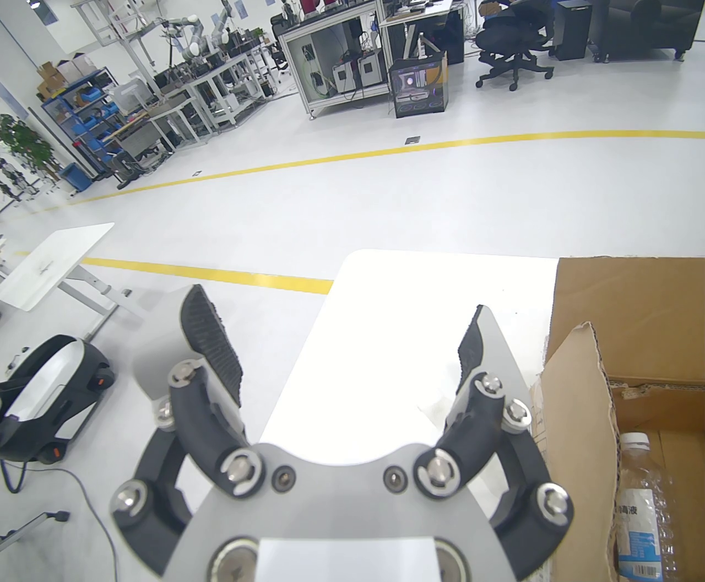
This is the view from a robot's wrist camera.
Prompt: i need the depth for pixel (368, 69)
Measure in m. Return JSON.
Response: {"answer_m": 2.62}

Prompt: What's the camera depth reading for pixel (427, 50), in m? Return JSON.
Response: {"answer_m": 2.93}

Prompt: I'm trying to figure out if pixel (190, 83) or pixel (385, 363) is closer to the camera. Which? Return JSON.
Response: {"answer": "pixel (385, 363)"}

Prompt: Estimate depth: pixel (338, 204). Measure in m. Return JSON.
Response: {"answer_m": 1.92}

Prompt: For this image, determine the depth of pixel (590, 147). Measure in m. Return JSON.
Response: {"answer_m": 1.54}

